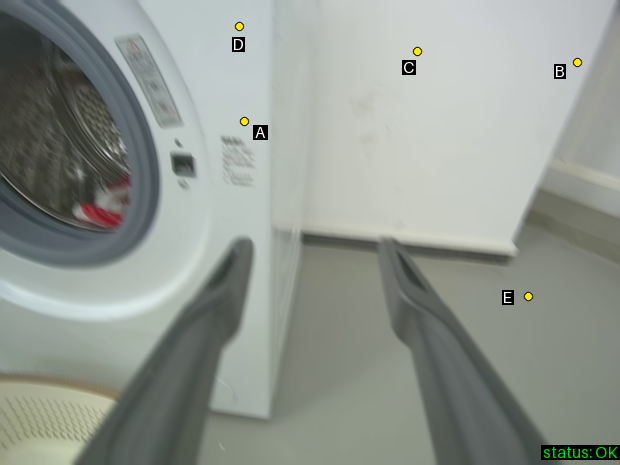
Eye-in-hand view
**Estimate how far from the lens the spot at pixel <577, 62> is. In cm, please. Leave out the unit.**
70.8

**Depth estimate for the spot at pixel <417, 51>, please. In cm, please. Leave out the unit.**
75.0

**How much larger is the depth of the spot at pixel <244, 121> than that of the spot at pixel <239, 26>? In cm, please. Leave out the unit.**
4.0

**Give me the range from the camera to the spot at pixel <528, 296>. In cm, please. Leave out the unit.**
91.8

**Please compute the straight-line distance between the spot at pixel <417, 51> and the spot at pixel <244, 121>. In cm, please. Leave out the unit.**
64.9

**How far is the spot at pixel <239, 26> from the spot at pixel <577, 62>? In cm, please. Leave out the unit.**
85.0

